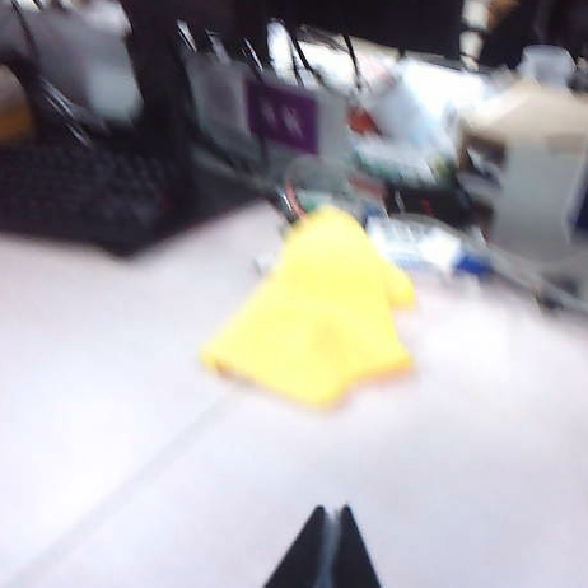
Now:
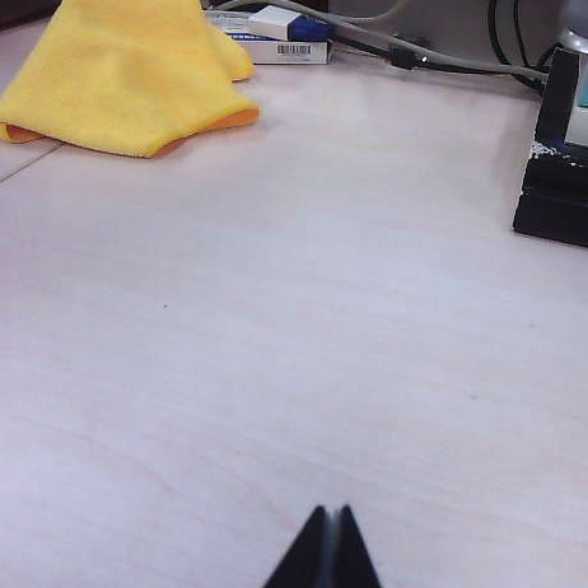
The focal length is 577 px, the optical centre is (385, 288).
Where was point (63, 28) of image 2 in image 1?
[273, 295]
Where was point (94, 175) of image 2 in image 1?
[278, 425]
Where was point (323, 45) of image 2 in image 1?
[478, 276]
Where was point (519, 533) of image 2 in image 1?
out of view
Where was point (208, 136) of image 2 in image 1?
[369, 384]
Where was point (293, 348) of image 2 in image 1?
out of view
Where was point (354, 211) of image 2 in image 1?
[485, 509]
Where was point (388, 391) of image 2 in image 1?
out of view
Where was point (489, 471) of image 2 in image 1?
out of view
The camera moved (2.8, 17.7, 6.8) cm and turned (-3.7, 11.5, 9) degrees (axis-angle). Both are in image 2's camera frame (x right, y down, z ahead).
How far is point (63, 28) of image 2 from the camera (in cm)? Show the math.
In image 1: (273, 295)
Lens distortion: small
Without the rotation = (273, 295) rotated by (3.7, -11.5, -9) degrees = (146, 285)
Shift in y = 285 − 28 = 257 px
Pixels from centre = 285 − 288 = -3 px
Depth = (focal length × move down − pixels from centre × move ahead) ÷ shift = (577 × 17.7 − (-3) × 6.8) ÷ 257 = (10212.9 − (-20.4)) ÷ 257 = 10233.3 ÷ 257 = 39.8 cm
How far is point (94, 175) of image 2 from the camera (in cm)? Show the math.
In image 1: (278, 425)
Lens distortion: small
Without the rotation = (278, 425) rotated by (3.7, -11.5, -9) degrees = (176, 418)
Shift in y = 418 − 175 = 243 px
Pixels from centre = 418 − 288 = 130 px
Depth = (focal length × move down − pixels from centre × move ahead) ÷ shift = (577 × 17.7 − 130 × 6.8) ÷ 243 = (10212.9 − 884) ÷ 243 = 9328.9 ÷ 243 = 38.4 cm
